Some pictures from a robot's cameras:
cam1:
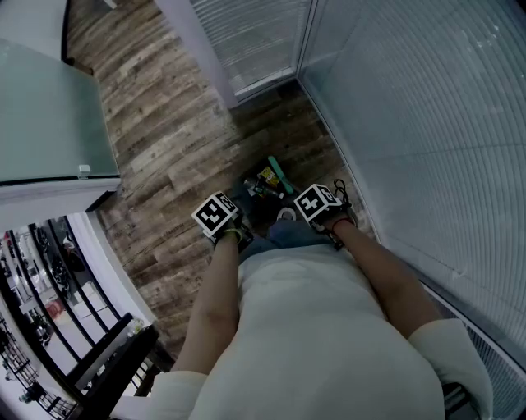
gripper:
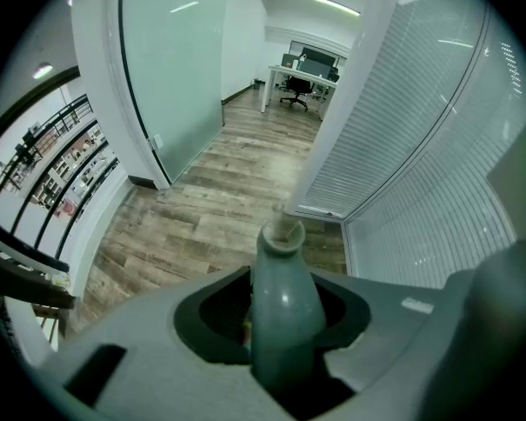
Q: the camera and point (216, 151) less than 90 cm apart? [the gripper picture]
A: No.
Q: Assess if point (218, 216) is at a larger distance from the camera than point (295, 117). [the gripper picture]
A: No.
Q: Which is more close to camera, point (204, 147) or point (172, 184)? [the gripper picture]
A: Point (172, 184).
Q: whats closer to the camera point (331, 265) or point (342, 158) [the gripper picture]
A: Point (342, 158).
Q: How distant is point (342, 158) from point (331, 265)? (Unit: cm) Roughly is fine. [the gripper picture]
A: 66 cm.
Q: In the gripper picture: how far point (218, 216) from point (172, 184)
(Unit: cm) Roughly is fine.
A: 51 cm.
